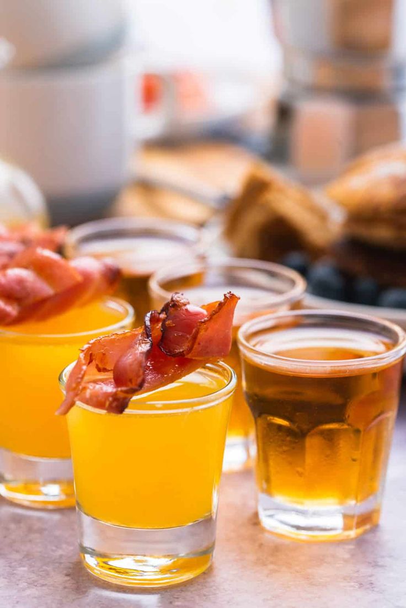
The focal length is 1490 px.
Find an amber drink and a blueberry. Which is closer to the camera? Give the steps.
Amber drink: at (251, 304), depth ≈ 47.9 cm
Blueberry: at (326, 281), depth ≈ 58.0 cm
Depths: 47.9 < 58.0
Closer to the camera: amber drink
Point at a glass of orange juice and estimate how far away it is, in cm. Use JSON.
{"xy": [150, 480], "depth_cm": 39.3}
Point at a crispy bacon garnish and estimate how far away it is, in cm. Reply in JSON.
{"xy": [150, 353], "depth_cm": 39.5}
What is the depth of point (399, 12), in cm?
75.6
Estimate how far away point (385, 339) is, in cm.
44.2
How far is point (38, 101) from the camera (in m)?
0.701
